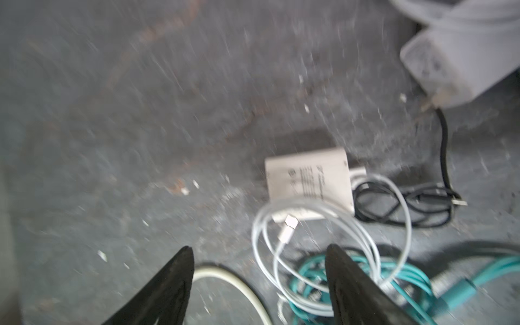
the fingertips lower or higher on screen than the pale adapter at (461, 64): lower
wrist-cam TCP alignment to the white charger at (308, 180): 1.5 inches to the right, 0.4 inches up
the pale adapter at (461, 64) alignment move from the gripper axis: 4.8 inches to the right, 3.3 inches up
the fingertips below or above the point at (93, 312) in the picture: above
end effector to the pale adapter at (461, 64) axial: 2.2 inches
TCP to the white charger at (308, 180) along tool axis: 2.0 inches
